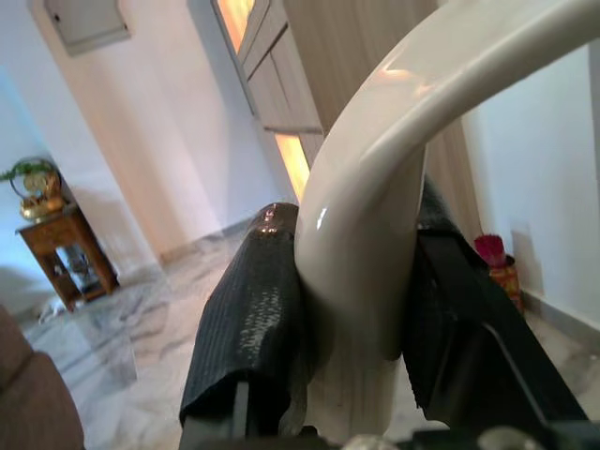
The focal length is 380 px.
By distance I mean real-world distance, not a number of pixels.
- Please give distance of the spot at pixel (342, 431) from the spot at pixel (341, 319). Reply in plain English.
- That's roughly 3.3 cm.
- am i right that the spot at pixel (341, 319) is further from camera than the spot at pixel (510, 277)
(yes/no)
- no
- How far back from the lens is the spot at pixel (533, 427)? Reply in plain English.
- Somewhere near 8.0 cm.
